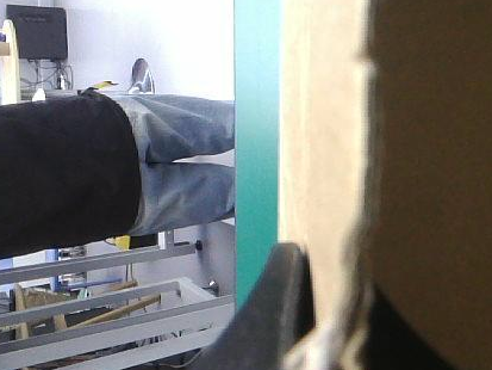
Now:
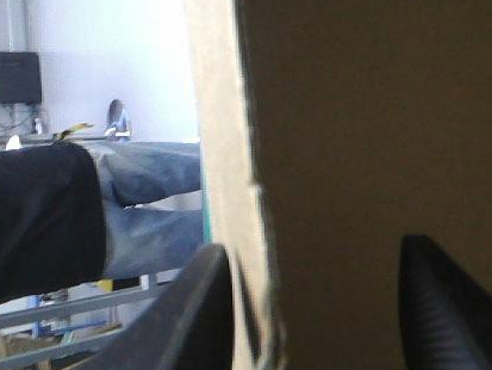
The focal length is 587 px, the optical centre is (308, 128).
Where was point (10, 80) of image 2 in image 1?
[36, 35]
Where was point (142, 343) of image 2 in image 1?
on the gripper
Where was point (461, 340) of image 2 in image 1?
on the gripper
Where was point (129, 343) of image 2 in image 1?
on the gripper
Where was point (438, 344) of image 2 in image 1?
on the gripper
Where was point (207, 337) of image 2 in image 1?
on the gripper
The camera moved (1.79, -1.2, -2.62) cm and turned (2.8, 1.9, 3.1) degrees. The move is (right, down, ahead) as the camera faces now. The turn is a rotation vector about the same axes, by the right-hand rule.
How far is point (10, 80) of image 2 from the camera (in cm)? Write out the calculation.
In image 1: (36, 35)
Lens distortion: small
With the camera's turn undone = (36, 35) rotated by (-2.8, -1.9, -3.1) degrees = (10, 78)
Parallax in y = 78 - 80 = -2 px, too small to triangulate
Estimated depth: about 450.3 cm
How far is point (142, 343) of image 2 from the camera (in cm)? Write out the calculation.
In image 1: it moves with the camera, so can't triangulate
Estimated depth: about 8.1 cm
